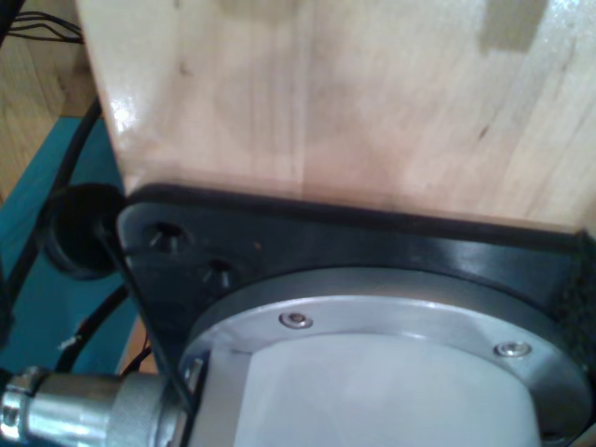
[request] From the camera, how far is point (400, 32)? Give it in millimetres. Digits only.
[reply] 94
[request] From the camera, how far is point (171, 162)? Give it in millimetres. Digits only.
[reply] 123
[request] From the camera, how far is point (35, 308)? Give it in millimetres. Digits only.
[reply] 814
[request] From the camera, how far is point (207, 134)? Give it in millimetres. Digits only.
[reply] 115
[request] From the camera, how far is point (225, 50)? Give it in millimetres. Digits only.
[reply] 101
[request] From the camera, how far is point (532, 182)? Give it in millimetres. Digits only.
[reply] 114
